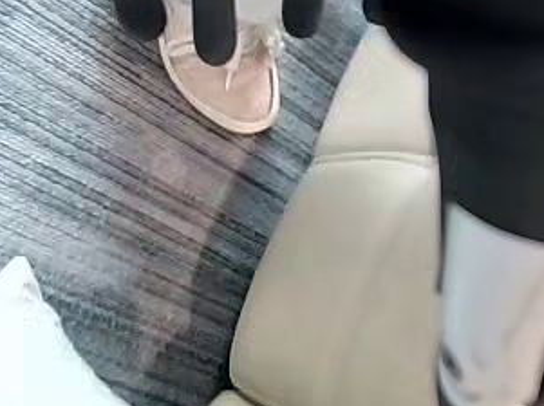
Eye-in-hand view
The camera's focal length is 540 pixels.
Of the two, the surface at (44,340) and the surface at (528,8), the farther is the surface at (44,340).
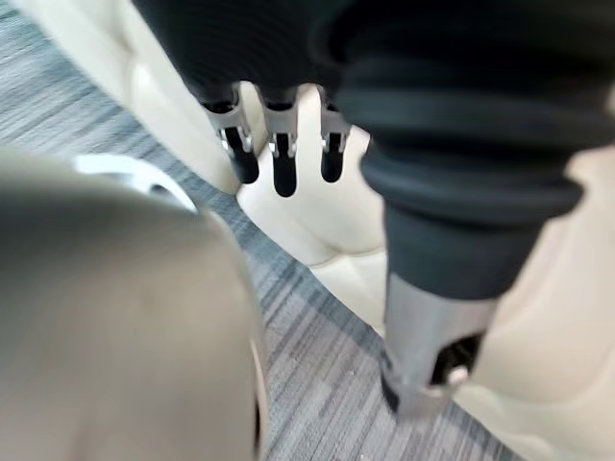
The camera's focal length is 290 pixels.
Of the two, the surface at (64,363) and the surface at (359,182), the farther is the surface at (359,182).
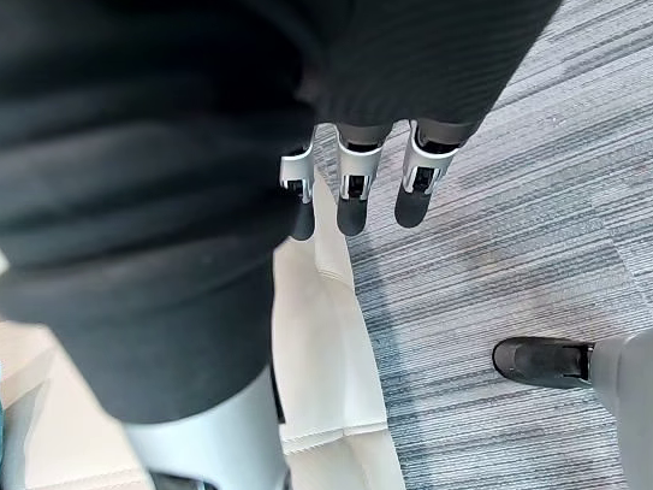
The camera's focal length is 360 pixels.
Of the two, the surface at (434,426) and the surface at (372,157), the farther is the surface at (434,426).
